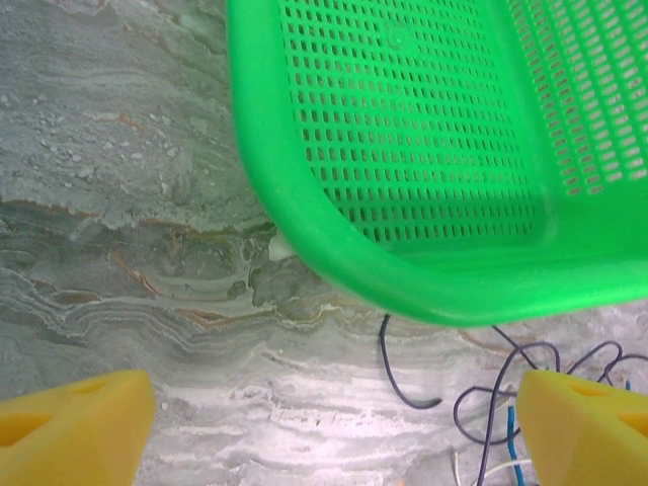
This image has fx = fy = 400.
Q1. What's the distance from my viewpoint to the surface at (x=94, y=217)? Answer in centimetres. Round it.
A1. 17

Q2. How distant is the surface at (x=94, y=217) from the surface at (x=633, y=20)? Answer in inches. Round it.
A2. 12

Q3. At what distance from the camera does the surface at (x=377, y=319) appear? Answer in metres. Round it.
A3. 0.21

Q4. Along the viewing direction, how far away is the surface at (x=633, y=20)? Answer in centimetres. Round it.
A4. 24

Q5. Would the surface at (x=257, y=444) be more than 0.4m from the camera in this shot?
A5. nope

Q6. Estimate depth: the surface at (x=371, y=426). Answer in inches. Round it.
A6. 8

